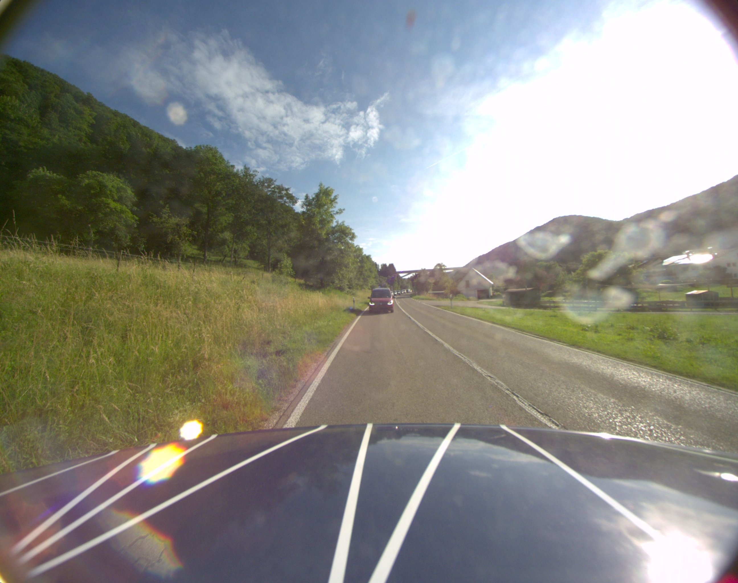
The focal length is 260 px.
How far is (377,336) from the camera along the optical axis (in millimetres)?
9598

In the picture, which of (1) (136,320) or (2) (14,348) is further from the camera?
(1) (136,320)

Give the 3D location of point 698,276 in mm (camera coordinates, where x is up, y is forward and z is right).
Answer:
(4378, 63425, 80267)

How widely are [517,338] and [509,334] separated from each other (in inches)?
30.6

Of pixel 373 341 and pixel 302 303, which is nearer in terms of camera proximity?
pixel 373 341

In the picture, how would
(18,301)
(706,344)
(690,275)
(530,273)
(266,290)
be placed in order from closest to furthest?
(18,301) < (706,344) < (266,290) < (530,273) < (690,275)

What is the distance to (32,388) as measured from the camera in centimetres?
307

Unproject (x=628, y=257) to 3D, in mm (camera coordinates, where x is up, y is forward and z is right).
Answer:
(6271, 43855, 43716)

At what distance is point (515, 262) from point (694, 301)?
156ft

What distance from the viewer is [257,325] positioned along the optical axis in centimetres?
785

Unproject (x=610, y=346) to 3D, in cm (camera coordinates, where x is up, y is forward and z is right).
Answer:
(-158, 794, 737)

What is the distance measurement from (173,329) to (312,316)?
7.40m

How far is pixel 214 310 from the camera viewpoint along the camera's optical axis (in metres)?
8.87

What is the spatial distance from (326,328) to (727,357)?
11384 mm

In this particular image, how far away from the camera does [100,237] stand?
30328 millimetres

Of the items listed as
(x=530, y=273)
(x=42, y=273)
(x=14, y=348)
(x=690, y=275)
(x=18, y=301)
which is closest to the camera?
(x=14, y=348)

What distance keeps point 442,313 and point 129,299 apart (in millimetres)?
14935

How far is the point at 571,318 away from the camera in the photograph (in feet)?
52.8

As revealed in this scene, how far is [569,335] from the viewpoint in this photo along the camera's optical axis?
9532mm

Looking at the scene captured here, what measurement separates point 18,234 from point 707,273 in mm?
130094

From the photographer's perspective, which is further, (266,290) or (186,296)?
(266,290)

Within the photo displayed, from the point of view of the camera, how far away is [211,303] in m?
9.47

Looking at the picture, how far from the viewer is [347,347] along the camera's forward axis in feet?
25.7
